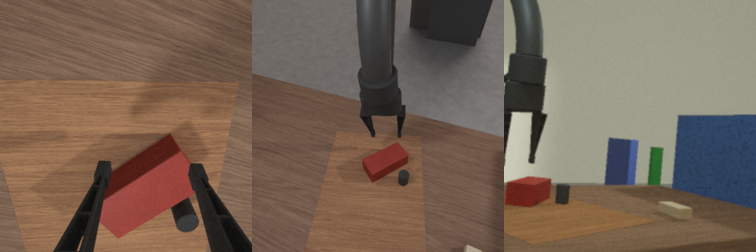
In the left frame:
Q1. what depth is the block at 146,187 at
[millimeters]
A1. 182 millimeters

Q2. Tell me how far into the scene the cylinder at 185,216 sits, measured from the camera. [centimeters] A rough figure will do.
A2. 20 centimeters

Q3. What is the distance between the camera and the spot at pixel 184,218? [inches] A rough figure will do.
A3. 8 inches

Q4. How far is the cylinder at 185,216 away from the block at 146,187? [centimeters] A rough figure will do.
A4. 6 centimeters

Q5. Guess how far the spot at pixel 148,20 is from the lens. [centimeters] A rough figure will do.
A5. 17 centimeters

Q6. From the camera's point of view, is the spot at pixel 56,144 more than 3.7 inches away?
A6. yes

